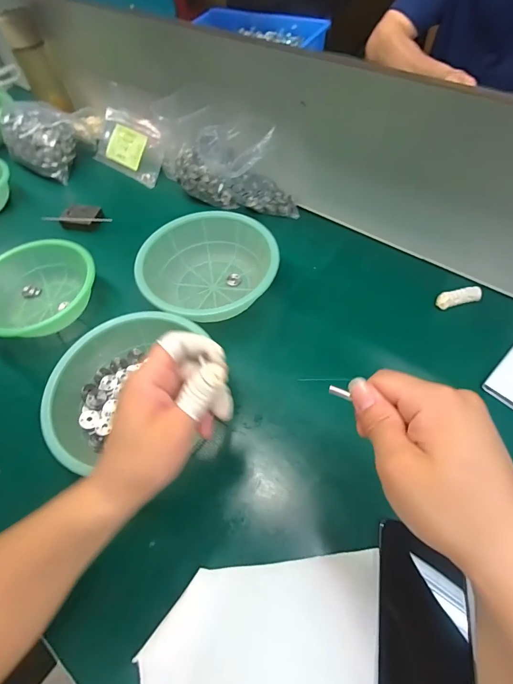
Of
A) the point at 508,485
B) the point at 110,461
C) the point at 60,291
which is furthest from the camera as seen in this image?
the point at 60,291

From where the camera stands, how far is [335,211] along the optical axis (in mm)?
708

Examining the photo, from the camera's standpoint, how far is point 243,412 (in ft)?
1.41

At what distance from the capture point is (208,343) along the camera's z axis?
288mm

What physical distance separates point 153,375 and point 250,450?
0.595ft

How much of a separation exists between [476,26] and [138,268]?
0.99m

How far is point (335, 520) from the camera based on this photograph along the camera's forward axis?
0.36 m

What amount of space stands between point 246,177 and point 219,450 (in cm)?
46.2

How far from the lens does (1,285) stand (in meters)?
0.52

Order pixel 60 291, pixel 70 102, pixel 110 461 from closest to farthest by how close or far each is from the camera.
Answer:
pixel 110 461
pixel 60 291
pixel 70 102

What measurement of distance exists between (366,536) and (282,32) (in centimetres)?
122.4

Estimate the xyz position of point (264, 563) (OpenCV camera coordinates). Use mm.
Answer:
(7, 204, 343)

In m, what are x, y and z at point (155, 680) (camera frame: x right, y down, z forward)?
(-0.082, 0.272, 0.302)

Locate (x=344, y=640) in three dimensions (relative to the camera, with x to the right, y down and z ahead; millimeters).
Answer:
(73, 247, 311)

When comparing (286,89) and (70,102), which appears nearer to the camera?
(286,89)

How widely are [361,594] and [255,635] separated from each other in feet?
0.32

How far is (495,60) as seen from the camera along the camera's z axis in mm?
835

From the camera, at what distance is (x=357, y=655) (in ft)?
1.00

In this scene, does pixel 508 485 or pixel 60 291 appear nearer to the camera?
pixel 508 485

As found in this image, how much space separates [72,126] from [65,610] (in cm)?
76.8

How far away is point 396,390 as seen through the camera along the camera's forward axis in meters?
0.23

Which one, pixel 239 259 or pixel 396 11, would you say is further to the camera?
pixel 396 11

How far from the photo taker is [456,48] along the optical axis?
860 millimetres
